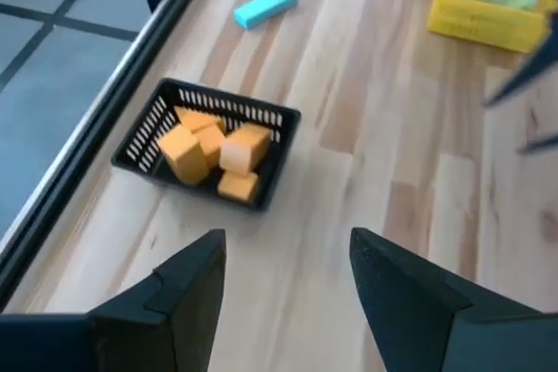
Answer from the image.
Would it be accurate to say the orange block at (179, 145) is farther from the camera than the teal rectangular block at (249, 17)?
No.

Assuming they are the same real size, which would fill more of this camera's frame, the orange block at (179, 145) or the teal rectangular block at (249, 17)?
The orange block.

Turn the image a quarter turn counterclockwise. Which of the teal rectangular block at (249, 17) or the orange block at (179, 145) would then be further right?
The orange block.

